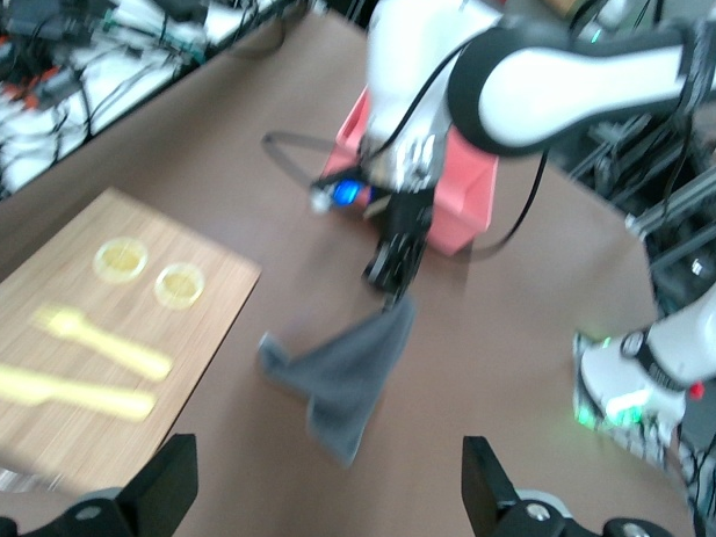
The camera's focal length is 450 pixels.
- Checking: how far is the cloth at (351, 369) from my camera right now? Tell me briefly.
- The camera is 59.9 centimetres from the cloth at (351, 369).
- Estimate, in the real 3D scene, the distance from the spot at (244, 442) to the cloth at (351, 369). Tell me briefly.
- Straight line: 16.1 centimetres.
- What distance is the spot at (489, 411) from the camera at? Tell me briefly.
- The camera is 75.0 centimetres from the spot at (489, 411).
- Figure out the depth difference between the spot at (103, 102) and the closer spot at (244, 442)
Tell me briefly.
- The spot at (103, 102) is farther by 20.0 centimetres.
- What's the camera's distance to the spot at (316, 34)? Tell me briefly.
- The spot at (316, 34) sits about 117.6 centimetres away.
